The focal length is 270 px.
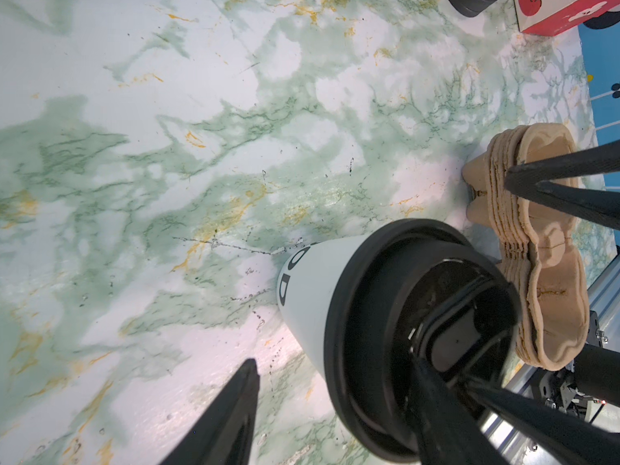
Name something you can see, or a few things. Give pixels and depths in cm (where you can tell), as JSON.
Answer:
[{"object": "black round lid", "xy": [390, 327], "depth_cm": 8.9}, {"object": "pale paper cup", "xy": [305, 285]}]

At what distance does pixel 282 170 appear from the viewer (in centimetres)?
20.0

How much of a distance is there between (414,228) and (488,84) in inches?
12.32

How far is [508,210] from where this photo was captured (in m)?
0.233

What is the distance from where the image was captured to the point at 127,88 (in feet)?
0.524

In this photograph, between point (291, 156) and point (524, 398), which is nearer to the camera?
point (524, 398)

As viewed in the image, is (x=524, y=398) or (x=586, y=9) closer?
(x=524, y=398)

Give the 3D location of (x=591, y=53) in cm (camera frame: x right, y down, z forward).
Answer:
(54.4, -32.3, 47.3)

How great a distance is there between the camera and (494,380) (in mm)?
112

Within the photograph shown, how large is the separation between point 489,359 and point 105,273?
0.632 ft

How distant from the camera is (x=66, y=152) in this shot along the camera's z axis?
0.150 m

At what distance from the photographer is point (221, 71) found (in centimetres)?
18.1

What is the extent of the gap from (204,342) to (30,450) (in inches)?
3.27

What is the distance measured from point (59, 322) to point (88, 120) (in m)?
0.100

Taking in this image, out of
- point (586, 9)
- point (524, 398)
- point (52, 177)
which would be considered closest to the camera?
point (524, 398)

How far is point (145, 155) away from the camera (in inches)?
6.46

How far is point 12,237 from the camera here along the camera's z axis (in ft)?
0.466

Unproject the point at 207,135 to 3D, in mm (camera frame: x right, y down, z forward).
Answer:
(-65, -59, 178)
